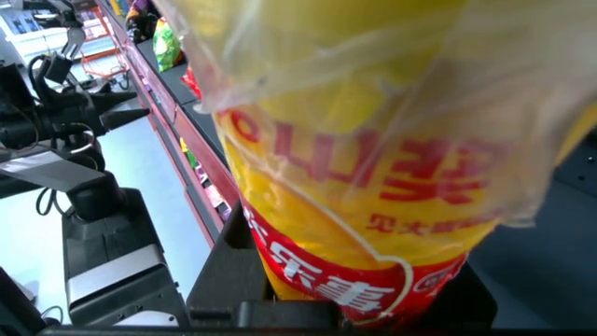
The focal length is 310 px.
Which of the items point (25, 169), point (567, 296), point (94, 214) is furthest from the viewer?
point (94, 214)

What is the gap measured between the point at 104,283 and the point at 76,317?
2.16 inches

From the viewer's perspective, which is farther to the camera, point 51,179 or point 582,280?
point 51,179

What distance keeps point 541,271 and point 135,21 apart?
1.165 meters

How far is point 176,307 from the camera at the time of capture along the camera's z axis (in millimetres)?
468

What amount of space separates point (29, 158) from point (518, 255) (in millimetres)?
656

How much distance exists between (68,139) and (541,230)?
2.186ft

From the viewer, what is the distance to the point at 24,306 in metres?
0.294

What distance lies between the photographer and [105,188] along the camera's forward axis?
22.67 inches

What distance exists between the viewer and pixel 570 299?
24.9 centimetres

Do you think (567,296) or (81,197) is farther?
(81,197)

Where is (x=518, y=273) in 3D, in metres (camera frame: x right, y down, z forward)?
(0.199, 0.095, 0.270)

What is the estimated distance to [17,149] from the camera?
0.461m

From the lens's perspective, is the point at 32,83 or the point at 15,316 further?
the point at 32,83

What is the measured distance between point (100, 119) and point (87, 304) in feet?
0.972

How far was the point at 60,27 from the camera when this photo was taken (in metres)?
2.364

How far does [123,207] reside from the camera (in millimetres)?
616

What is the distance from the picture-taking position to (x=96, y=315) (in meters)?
0.457

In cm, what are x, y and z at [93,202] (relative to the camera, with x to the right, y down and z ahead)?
(-38.2, 6.5, 56.7)

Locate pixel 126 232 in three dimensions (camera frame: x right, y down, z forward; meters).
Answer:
(-0.320, 0.122, 0.568)

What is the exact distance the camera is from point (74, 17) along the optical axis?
228.9cm

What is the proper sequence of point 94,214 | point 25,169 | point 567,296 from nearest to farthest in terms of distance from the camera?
point 567,296 < point 25,169 < point 94,214

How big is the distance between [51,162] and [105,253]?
176mm
